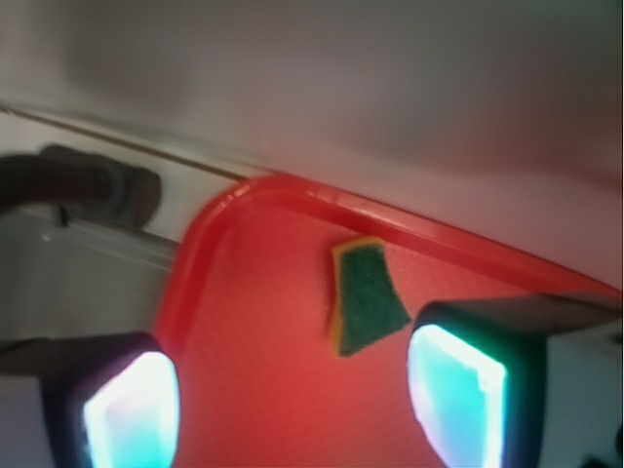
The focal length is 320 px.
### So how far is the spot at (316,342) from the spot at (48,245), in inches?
7.4 inches

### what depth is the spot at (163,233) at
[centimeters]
19.7 centimeters

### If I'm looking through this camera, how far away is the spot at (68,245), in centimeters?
20.4 centimeters

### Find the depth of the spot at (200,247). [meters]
0.183 meters

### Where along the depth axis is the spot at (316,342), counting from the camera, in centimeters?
19.1 centimeters

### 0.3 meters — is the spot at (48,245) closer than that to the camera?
yes

